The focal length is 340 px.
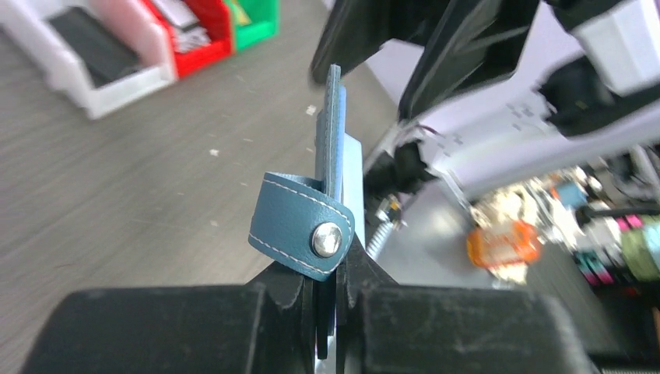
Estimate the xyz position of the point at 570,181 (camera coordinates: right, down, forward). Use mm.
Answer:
(979, -29, 1356)

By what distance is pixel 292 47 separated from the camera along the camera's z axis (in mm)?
677

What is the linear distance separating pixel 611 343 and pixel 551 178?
4.542 m

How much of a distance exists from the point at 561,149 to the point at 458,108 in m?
0.251

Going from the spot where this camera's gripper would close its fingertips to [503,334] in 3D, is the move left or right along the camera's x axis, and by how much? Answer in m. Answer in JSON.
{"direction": "right", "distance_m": 0.019}

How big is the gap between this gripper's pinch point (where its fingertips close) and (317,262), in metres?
0.061

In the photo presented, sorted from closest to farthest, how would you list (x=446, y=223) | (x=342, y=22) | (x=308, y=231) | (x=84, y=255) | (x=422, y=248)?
1. (x=308, y=231)
2. (x=342, y=22)
3. (x=84, y=255)
4. (x=422, y=248)
5. (x=446, y=223)

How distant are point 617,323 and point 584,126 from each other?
5.908m

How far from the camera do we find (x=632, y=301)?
172.27 inches

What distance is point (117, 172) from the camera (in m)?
0.396

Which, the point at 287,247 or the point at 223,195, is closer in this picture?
the point at 287,247

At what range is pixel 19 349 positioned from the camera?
0.299 m

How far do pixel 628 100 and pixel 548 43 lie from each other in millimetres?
350

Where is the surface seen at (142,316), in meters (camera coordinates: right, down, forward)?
(-0.018, 0.012, 0.032)

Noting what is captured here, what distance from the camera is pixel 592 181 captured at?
1.207 m

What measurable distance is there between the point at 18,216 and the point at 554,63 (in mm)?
894

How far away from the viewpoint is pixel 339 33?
168 mm

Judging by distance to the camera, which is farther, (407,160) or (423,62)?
(407,160)

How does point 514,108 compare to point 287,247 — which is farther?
point 514,108

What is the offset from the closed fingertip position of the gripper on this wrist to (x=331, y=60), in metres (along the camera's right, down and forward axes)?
(0.004, -0.084, 0.024)

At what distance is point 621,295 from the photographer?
172.92 inches

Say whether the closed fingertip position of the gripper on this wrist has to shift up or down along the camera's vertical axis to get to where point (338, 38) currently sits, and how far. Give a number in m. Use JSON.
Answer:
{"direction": "up", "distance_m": 0.094}

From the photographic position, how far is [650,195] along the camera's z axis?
2.825 ft

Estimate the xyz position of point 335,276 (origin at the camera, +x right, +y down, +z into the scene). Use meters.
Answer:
(0.001, 0.023, 0.090)

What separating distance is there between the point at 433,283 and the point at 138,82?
0.657 metres

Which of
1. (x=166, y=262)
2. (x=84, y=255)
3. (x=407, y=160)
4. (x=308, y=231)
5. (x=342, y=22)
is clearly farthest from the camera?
(x=407, y=160)

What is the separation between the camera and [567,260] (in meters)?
4.265
